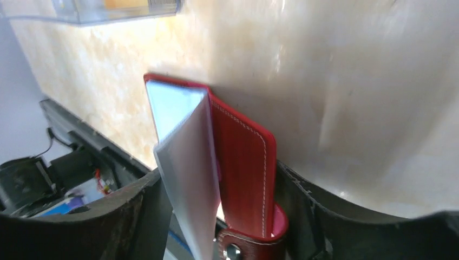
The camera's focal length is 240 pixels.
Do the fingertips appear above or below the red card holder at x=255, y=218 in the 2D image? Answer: Above
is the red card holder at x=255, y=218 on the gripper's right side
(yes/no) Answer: Yes
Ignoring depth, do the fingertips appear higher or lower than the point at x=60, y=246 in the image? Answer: Higher
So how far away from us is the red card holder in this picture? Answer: 14.1 centimetres
